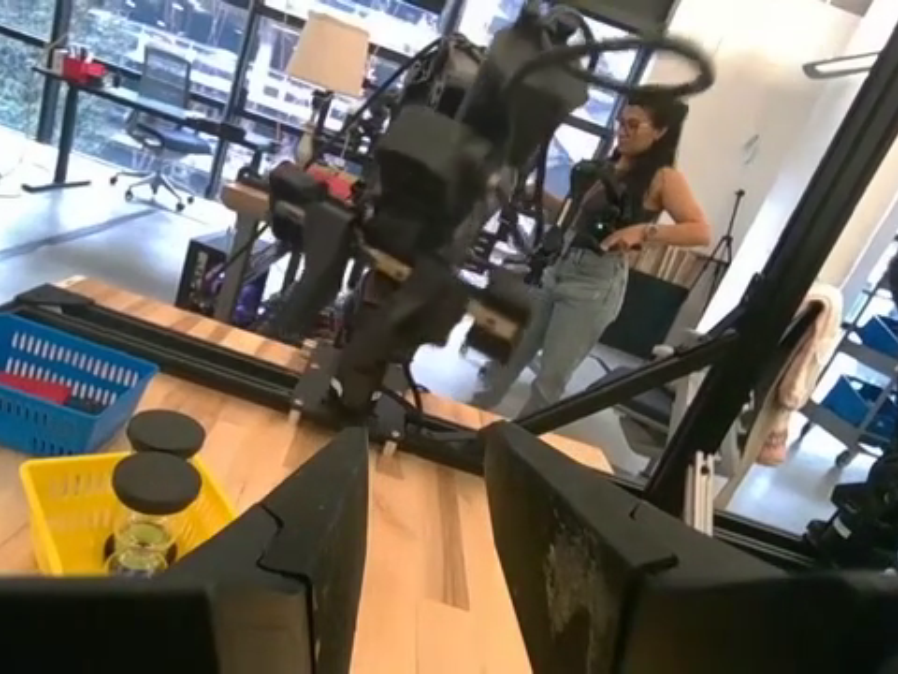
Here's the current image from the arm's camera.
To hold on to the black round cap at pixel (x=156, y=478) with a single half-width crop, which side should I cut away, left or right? right
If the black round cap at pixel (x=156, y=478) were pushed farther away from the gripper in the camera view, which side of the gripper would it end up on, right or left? left
